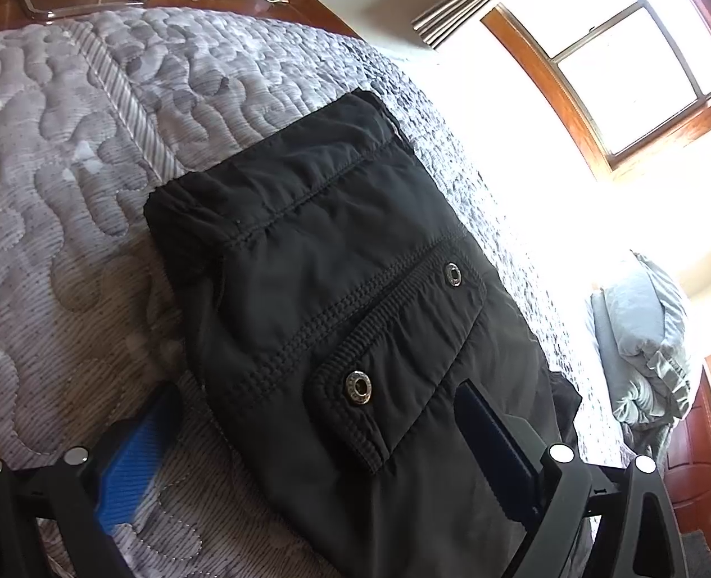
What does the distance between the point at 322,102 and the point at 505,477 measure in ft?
0.917

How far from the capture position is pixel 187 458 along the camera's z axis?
0.099m

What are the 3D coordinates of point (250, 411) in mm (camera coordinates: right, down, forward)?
(-29, 35, 91)

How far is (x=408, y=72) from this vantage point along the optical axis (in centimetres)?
67.3

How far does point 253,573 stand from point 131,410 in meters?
0.076

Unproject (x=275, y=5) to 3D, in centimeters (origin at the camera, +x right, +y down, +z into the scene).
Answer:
(-45.7, -182.5, 161.6)

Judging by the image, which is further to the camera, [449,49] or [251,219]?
[449,49]

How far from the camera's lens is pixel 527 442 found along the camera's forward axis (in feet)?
0.263

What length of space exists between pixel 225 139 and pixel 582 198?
2217 mm

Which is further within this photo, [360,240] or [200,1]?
[200,1]

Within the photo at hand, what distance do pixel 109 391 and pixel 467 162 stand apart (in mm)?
634

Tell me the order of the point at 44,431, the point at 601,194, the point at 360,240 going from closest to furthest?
the point at 44,431 → the point at 360,240 → the point at 601,194

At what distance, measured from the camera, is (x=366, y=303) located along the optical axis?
137mm

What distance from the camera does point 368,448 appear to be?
4.24 inches

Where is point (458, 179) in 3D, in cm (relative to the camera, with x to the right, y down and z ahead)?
(15.2, -15.7, 46.6)

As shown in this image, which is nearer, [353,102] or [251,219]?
[251,219]

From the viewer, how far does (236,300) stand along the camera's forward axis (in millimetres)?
94

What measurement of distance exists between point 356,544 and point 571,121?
2198 mm

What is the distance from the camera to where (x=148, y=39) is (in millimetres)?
145

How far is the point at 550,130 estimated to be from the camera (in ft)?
5.348

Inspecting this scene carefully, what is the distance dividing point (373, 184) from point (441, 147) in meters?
0.380

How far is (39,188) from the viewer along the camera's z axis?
8.8 centimetres

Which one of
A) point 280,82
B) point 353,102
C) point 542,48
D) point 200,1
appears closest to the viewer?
point 353,102
